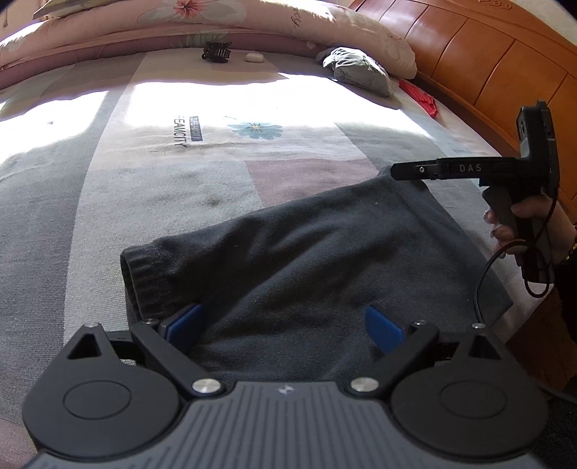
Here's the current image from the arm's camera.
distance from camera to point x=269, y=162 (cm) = 29.2
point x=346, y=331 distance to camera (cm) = 15.5
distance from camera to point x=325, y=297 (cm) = 16.4
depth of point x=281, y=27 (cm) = 62.0
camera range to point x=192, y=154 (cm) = 27.3
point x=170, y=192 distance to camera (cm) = 22.8
